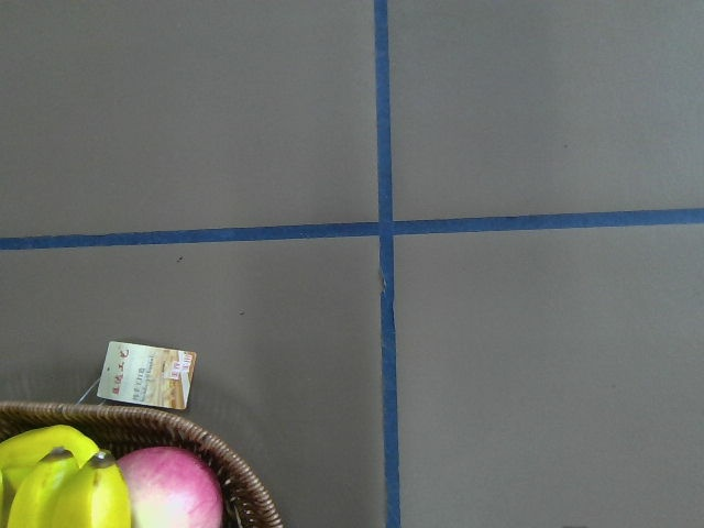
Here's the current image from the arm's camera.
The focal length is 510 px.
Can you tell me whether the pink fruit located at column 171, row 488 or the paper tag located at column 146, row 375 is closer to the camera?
The pink fruit
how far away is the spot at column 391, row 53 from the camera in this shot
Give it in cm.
37.7 cm
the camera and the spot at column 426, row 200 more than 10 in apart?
Yep
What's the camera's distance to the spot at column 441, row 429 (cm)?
35.5 cm
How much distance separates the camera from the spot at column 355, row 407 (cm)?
36.4 cm
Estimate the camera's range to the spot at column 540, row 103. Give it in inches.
14.1 in
